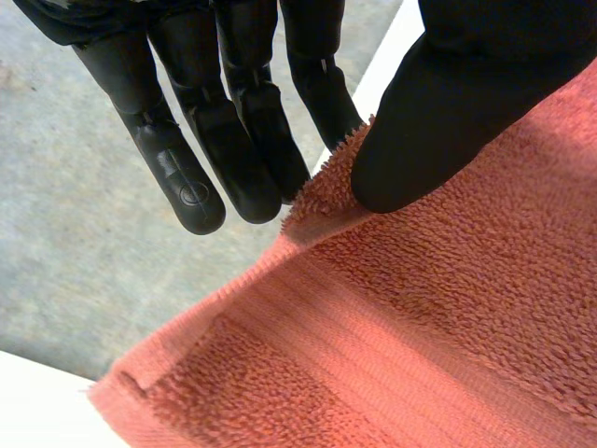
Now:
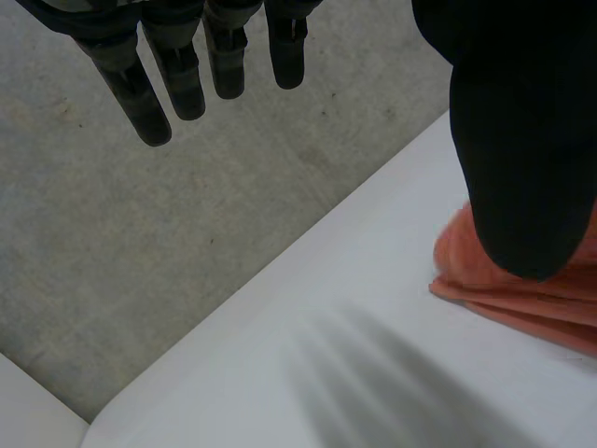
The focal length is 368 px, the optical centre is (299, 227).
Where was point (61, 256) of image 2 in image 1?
[82, 248]
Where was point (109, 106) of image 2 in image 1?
[56, 52]
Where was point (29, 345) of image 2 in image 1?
[94, 355]
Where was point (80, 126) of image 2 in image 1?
[34, 89]
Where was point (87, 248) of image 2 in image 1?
[106, 229]
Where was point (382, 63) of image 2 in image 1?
out of view
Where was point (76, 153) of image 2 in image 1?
[44, 124]
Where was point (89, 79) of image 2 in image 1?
[15, 26]
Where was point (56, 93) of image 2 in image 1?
out of view
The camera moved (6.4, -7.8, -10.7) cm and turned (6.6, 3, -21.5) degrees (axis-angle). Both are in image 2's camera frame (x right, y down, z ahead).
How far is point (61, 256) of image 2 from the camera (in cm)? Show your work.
Same point in image 1: (82, 248)
Lens distortion: small
With the camera's turn undone = (82, 248) rotated by (-6.6, -3, 21.5) degrees = (55, 203)
Parallax in y = 203 - 256 = -53 px
Pixels from centre = 203 - 227 = -24 px
Depth = (focal length × move down - pixels from centre × move ahead) / parallax = (368 × (-7.8) - (-24) × (-10.7)) / (-53) = (-2870.4 - 256.8) / (-53) = -3127.2 / (-53) = 59.0 cm
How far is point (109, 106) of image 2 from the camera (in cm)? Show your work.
Same point in image 1: (56, 52)
Lens distortion: small
With the camera's turn undone = (56, 52) rotated by (-6.6, -3, 21.5) degrees = (116, 20)
Parallax in y = 20 - 106 = -86 px
Pixels from centre = 20 - 227 = -207 px
Depth = (focal length × move down - pixels from centre × move ahead) / parallax = (368 × (-7.8) - (-207) × (-10.7)) / (-86) = (-2870.4 - 2214.9) / (-86) = -5085.3 / (-86) = 59.1 cm
